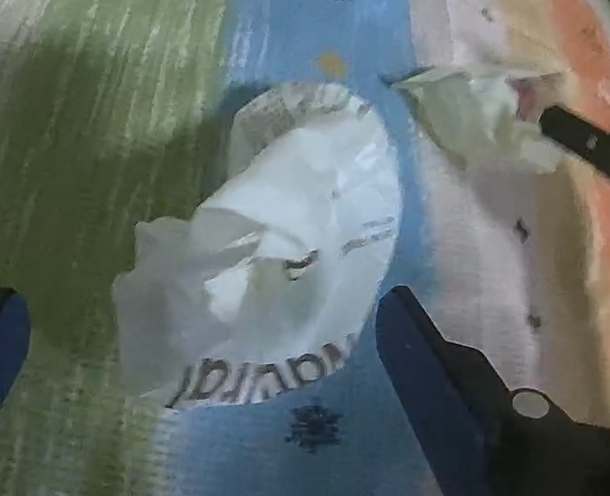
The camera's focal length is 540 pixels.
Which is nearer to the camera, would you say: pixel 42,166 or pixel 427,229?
Pixel 42,166, I think.

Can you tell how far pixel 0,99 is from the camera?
6.8 inches, roughly.

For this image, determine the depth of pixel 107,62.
Around 8.0 inches.

